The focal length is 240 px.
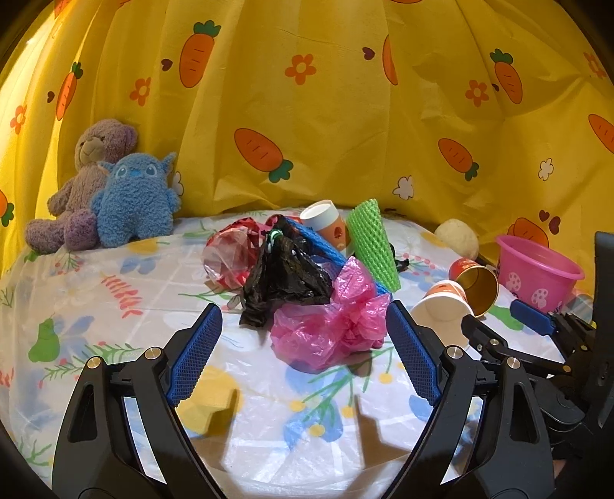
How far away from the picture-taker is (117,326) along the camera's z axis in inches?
7.27

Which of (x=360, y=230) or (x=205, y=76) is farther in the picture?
(x=205, y=76)

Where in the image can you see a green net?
(373, 245)

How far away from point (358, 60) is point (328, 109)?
0.441 ft

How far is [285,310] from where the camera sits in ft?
0.62

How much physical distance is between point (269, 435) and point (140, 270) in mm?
300

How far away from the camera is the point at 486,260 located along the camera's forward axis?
0.57 metres

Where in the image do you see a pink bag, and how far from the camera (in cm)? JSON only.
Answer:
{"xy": [329, 327], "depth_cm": 17.4}

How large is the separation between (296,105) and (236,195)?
24.9 centimetres

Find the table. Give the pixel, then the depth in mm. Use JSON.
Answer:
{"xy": [115, 275], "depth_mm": 269}

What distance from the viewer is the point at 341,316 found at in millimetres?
177

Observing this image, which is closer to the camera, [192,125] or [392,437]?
[392,437]

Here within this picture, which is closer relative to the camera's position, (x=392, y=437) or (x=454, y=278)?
(x=392, y=437)

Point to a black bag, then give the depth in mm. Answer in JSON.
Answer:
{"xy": [286, 273], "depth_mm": 173}

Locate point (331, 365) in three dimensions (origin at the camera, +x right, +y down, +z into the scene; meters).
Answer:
(0.025, 0.107, 0.186)

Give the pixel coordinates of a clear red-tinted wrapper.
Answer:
(228,257)

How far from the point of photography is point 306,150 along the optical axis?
1.669ft

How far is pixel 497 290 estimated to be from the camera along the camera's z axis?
0.22 meters

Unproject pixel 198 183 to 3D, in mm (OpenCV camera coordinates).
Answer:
(-218, -127, 438)

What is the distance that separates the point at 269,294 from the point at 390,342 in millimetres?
132

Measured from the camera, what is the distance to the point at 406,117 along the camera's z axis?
46.4 centimetres

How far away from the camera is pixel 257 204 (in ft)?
1.80
